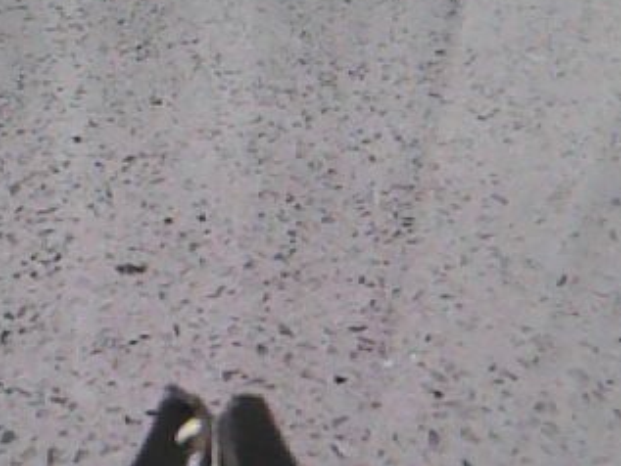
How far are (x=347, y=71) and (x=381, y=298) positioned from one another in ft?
0.306

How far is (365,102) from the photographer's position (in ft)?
0.852

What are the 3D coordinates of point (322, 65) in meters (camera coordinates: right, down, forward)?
(0.003, -0.048, 0.274)

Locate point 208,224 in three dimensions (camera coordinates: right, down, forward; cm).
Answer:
(-2.3, -0.2, 21.3)

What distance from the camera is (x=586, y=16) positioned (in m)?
0.313

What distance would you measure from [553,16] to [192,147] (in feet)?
0.452

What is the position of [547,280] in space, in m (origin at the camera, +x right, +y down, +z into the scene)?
(0.050, 0.010, 0.210)

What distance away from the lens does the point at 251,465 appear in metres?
0.094

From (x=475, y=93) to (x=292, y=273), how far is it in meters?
0.094

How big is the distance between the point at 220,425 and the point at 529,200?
0.144m

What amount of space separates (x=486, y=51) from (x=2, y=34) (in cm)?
14.2

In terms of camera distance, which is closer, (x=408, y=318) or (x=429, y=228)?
(x=408, y=318)

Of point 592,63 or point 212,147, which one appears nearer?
point 212,147

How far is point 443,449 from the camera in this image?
0.564 ft

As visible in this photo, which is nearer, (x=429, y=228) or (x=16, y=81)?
(x=429, y=228)

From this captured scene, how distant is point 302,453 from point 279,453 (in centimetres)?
7.2

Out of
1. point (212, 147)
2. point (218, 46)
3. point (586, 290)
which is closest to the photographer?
point (586, 290)

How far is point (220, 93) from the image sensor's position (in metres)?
0.257

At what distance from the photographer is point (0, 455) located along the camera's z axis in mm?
159

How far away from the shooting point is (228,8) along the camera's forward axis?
0.296 meters

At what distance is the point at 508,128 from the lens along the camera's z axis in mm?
256

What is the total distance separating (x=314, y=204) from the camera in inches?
8.76

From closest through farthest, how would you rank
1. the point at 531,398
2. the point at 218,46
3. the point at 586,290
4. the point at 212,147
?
the point at 531,398 < the point at 586,290 < the point at 212,147 < the point at 218,46
